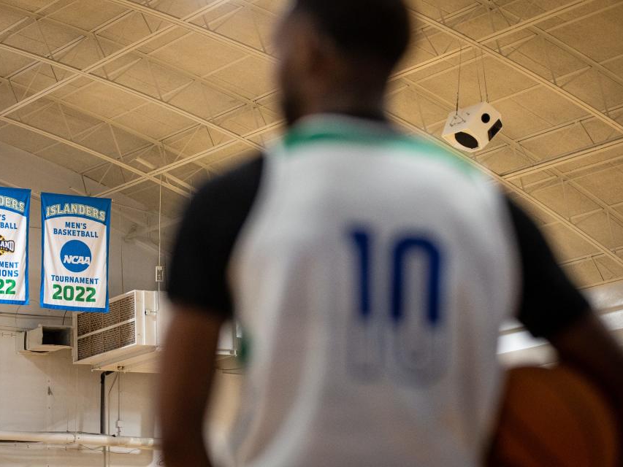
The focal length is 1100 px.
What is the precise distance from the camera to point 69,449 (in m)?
22.1

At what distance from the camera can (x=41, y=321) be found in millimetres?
22647

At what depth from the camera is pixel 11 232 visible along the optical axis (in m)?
17.8

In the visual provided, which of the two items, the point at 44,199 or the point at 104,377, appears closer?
the point at 44,199

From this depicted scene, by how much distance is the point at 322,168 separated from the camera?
1.38 metres

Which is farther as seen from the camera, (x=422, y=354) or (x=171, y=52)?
(x=171, y=52)

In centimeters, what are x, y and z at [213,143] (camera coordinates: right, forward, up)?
(-194, 2176, 179)

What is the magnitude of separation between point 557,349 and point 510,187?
764 inches

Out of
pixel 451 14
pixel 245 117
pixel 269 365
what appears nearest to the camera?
pixel 269 365

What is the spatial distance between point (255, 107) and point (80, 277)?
176 inches

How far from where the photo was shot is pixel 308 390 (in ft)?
4.31

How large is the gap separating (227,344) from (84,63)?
5.57 metres

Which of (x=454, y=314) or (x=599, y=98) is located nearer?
(x=454, y=314)

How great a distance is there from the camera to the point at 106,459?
22.6m

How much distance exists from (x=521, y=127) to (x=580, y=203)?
2.84m

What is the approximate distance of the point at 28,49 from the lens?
742 inches

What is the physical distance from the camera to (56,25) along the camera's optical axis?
18067 millimetres

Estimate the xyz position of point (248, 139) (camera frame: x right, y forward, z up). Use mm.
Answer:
(-1155, 20208, 1739)

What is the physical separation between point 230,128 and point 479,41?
6077 mm

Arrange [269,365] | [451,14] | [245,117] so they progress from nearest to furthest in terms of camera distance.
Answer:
1. [269,365]
2. [451,14]
3. [245,117]

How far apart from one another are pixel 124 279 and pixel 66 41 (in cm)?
664

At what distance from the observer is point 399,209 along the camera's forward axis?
4.53 ft

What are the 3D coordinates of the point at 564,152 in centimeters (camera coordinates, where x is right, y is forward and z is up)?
(455, 1980, 145)
